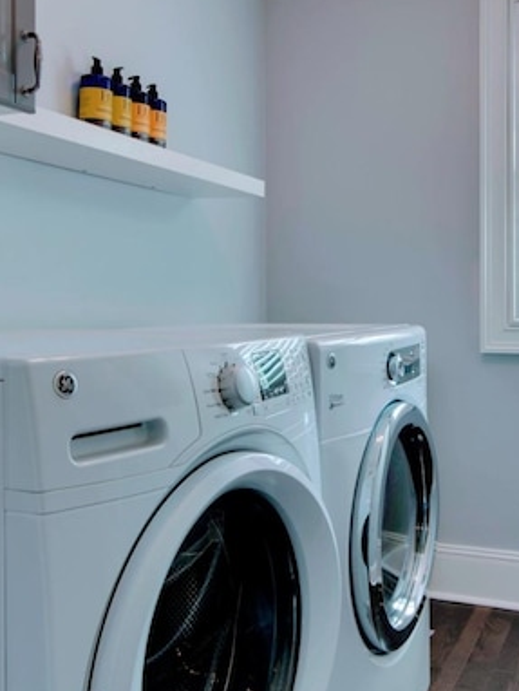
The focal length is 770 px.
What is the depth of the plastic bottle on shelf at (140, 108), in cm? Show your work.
Opposite edges: (139, 77), (140, 140)
Physical size ≈ 15.5 cm
Size in pixels = √((140 − 139)² + (140 − 77)²) = 63 px
Depth = focal length × physical size / size in pixels = 770 × 15.5 / 63 = 189.4 cm
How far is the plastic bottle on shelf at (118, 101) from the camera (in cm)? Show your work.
Opposite edges: (120, 68), (120, 133)
Physical size ≈ 15.5 cm
Size in pixels = 133 − 68 = 65 px
Depth = focal length × physical size / size in pixels = 770 × 15.5 / 65 = 183.6 cm
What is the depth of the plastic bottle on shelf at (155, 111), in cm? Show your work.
Opposite edges: (155, 86), (157, 146)
Physical size ≈ 15.3 cm
Size in pixels = √((157 − 155)² + (146 − 86)²) = 60 px
Depth = focal length × physical size / size in pixels = 770 × 15.3 / 60 = 196.3 cm
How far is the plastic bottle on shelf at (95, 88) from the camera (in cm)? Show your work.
Opposite edges: (96, 58), (92, 125)
Physical size ≈ 15.6 cm
Size in pixels = √((96 − 92)² + (125 − 58)²) = 67 px
Depth = focal length × physical size / size in pixels = 770 × 15.6 / 67 = 179.3 cm
